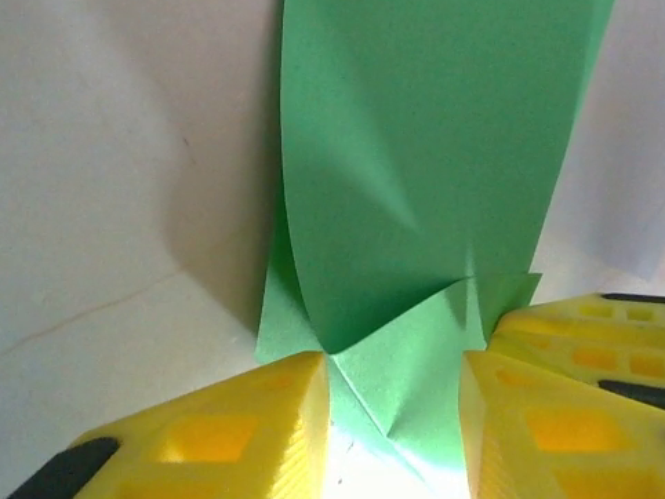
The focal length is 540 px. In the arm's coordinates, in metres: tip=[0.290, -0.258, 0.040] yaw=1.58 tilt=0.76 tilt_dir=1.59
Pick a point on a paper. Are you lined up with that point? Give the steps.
Paper: pixel (438, 95)
Going straight down, the gripper lands at: (316, 319)
Gap right in the picture ≈ 0.032 m
Gap up in the picture ≈ 0.039 m
Picture right, in the arm's axes = (cos(yaw), sin(yaw)) = (cos(1.58), sin(1.58)) = (-0.009, 1.000)
Picture up, in the arm's axes = (-sin(yaw), cos(yaw)) = (-1.000, -0.009)
Move = gap right × picture right + gap up × picture up = 0.032 × (-0.009, 1.000) + 0.039 × (-1.000, -0.009) = (-0.039, 0.032) m
Goal = tip + move = (0.290, -0.258) + (-0.039, 0.032) = (0.251, -0.226) m
Length of the move = √((-0.039)² + 0.032²) = 0.050 m
Lined up (within 0.02 m)? 0.050 ≥ 0.02, so no
